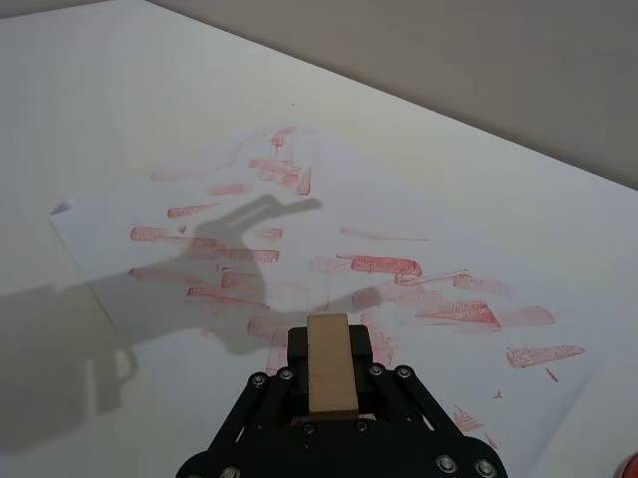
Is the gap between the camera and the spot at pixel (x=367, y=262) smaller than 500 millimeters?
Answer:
yes
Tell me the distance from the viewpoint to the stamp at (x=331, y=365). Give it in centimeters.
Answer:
14.3
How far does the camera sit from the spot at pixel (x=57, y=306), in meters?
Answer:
0.211
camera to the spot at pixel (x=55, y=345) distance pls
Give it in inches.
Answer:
7.7
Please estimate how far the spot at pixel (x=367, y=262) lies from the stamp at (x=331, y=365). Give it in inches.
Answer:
4.0
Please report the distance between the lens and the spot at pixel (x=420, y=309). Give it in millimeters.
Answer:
214
